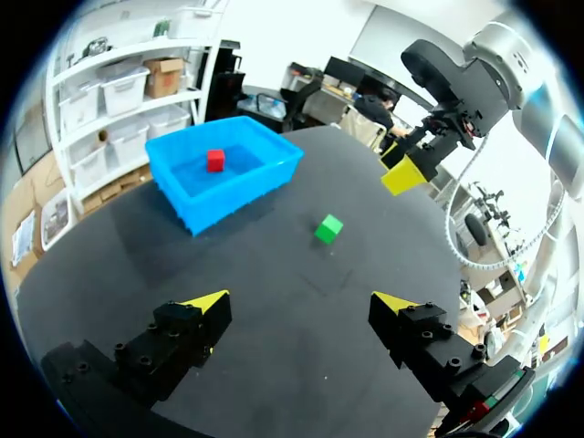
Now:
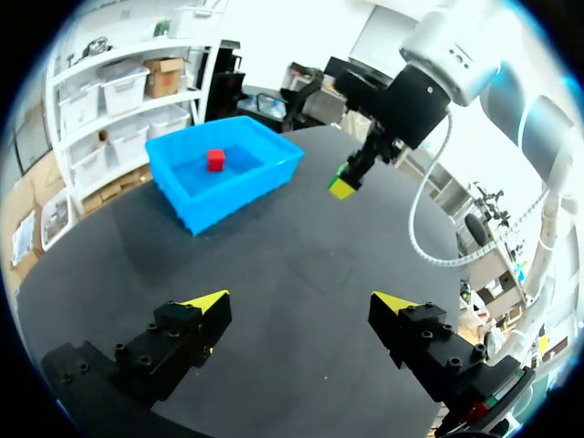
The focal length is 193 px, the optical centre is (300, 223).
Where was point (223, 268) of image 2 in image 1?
[223, 269]
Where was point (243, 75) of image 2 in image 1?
[243, 75]
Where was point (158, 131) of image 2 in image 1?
[158, 131]
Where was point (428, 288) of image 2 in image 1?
[428, 288]
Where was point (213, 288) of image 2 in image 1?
[213, 288]
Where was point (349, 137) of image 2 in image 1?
[350, 137]
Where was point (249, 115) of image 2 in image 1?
[249, 115]
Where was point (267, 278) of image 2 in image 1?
[268, 279]
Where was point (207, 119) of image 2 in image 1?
[207, 120]
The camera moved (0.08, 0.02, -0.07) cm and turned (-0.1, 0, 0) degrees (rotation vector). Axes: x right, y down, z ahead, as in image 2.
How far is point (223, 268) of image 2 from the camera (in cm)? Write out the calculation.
In image 1: (223, 269)
Lens distortion: too large to triangulate
Depth by eye ≈ 22.0 cm
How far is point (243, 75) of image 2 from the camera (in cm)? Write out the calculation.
In image 1: (243, 75)
Lens distortion: too large to triangulate
Depth by eye ≈ 125.2 cm
